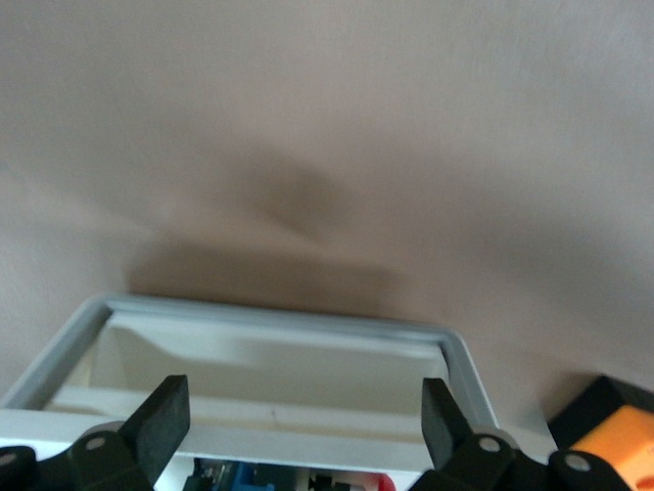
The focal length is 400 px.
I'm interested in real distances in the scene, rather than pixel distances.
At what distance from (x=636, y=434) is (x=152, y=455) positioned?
0.340 meters

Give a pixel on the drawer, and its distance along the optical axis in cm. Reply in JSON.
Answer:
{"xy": [277, 320], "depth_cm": 30.0}

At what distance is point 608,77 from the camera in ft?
0.714

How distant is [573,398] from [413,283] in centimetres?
19.7

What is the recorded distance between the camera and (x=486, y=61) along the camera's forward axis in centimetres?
21.6

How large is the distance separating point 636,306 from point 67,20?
418 mm

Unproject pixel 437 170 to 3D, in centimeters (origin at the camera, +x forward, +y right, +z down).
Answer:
(24.9, 6.8, -5.0)

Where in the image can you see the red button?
(387,484)

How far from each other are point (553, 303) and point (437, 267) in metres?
0.097

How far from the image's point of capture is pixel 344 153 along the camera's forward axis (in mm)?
247

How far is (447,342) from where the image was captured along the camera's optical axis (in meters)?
0.303

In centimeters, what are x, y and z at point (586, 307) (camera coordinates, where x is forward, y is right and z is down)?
(29.9, 19.5, 4.4)

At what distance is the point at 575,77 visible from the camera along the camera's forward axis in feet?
0.717

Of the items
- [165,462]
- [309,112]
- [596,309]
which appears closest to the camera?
[165,462]

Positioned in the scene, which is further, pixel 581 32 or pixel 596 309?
pixel 596 309

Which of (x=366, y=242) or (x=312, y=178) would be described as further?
(x=366, y=242)

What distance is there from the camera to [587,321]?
306mm

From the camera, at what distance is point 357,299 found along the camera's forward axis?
0.304 metres

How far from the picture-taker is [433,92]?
0.226 m
